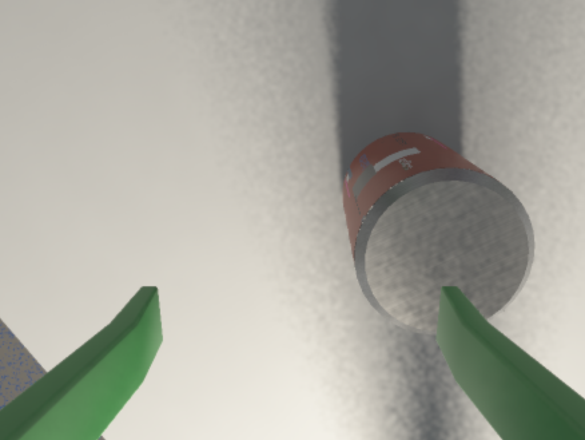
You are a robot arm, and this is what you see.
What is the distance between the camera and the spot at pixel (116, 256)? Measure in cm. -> 33.0 cm
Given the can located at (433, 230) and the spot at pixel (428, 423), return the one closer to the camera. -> the can located at (433, 230)
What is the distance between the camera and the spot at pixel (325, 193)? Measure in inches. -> 12.2 in
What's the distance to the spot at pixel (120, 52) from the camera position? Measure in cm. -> 29.1 cm
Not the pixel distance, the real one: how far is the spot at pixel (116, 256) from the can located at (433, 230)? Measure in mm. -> 215 mm
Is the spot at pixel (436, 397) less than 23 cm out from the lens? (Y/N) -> N
